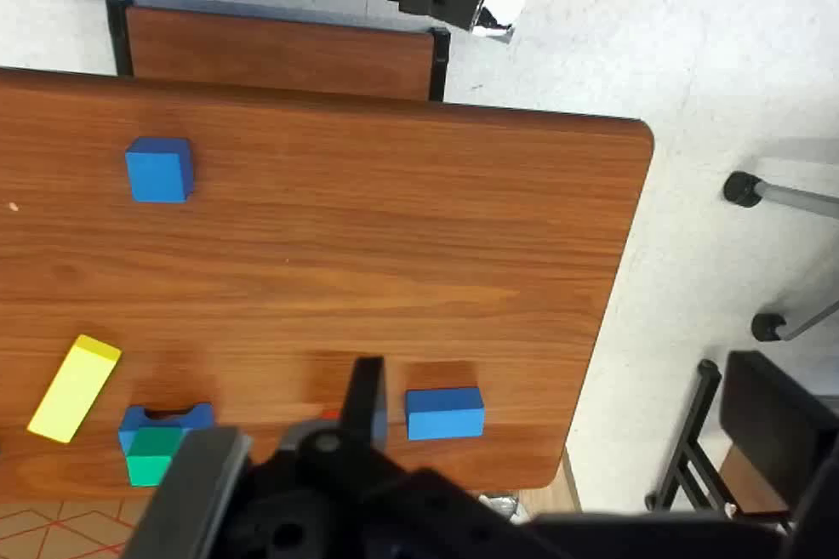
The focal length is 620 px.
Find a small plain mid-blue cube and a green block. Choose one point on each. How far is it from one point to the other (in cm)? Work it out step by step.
Small plain mid-blue cube: pixel (158, 156), depth ≈ 34.4 cm
Green block: pixel (155, 445), depth ≈ 44.5 cm
Gap in the image plane ≈ 18.8 cm
Depth gap = 44.5 - 34.4 = 10.1 cm
Straight-line distance = √(gap in the image plane² + depth gap²) = √(18.8² + 10.1²) = 21.3 cm
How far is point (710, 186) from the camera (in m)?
1.240
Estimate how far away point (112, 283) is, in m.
0.417
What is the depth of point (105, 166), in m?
0.375
